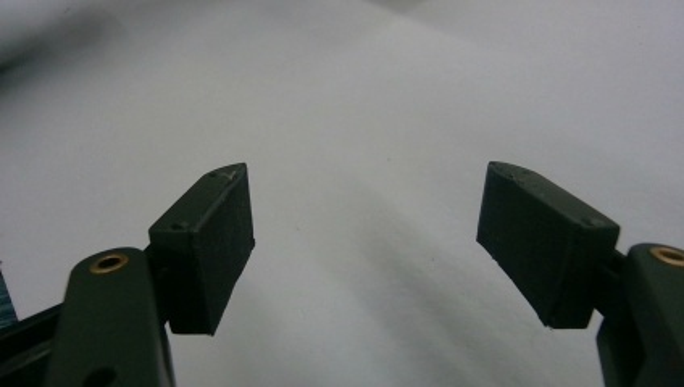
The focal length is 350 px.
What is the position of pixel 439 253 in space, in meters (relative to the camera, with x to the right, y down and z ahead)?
(0.043, 0.027, 0.153)

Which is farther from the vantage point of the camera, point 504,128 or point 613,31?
point 613,31

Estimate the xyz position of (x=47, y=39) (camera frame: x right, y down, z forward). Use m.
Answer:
(-0.274, -0.143, 0.325)

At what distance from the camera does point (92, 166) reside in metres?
0.224

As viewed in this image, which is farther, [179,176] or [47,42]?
[47,42]

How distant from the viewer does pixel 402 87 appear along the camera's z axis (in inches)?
8.36

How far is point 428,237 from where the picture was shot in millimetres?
158

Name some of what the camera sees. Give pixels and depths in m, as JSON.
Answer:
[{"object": "bare white bench", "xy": [362, 162], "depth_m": 0.188}]

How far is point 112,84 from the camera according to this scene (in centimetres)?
27.0

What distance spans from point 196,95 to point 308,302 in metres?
0.171

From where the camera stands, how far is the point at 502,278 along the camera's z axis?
0.468 ft

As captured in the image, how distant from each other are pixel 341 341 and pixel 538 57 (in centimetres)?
19.4

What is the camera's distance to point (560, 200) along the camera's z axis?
7.8 centimetres

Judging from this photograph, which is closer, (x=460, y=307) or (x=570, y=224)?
(x=570, y=224)

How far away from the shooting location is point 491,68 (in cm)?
20.8

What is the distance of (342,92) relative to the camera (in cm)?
21.9

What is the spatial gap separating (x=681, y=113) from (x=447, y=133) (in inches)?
4.33

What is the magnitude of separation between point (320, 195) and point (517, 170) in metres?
0.105
